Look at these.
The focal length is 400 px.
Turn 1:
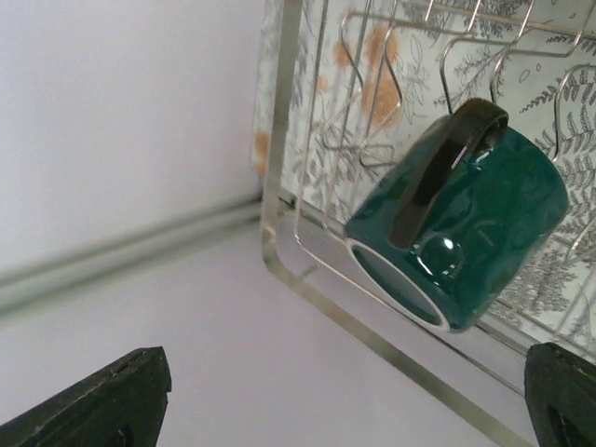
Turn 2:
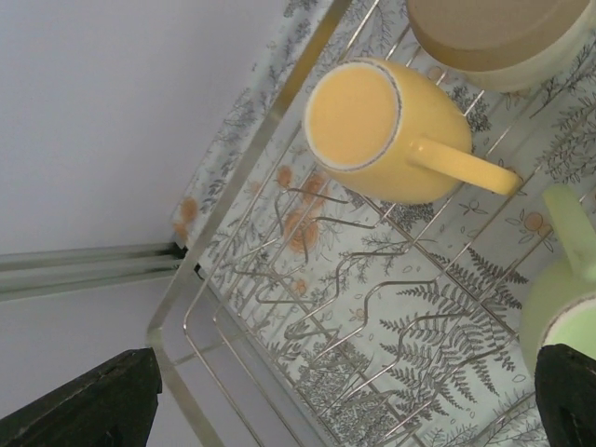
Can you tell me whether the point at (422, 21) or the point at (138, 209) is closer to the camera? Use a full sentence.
Looking at the point at (422, 21) and the point at (138, 209), the camera sits closer to the point at (422, 21).
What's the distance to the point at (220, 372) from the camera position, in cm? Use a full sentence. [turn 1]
Seen from the camera, the point at (220, 372) lies at a depth of 30.2 centimeters.
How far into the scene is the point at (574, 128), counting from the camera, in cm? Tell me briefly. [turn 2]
The point at (574, 128) is at a depth of 24.3 centimeters.
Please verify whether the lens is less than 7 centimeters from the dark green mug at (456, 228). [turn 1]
No.
